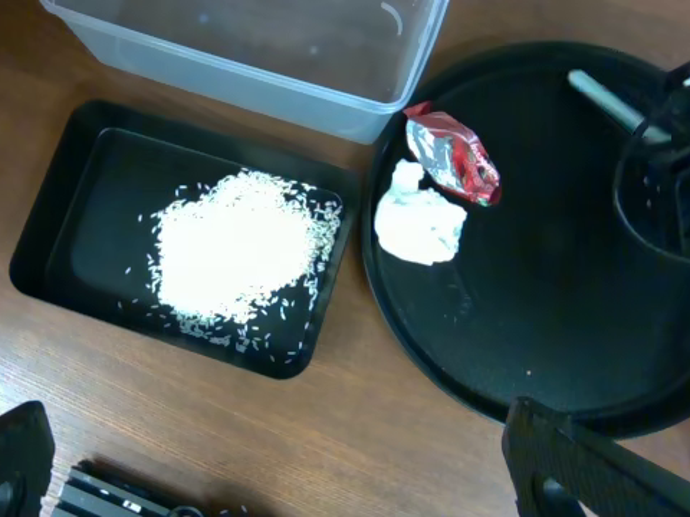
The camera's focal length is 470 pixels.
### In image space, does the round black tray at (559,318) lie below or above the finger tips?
Above

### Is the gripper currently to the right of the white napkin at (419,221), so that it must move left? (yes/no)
No

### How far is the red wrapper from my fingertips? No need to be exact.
Roughly 15 inches

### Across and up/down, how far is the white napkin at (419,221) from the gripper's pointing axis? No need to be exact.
5 inches to the right, 3 inches down

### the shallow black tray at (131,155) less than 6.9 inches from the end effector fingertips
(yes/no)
No

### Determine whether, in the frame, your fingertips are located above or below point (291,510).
Above

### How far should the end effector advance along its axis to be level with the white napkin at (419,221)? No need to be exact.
Roughly 12 inches

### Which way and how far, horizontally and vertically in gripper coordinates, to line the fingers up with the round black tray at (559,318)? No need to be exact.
10 inches to the right, 6 inches down

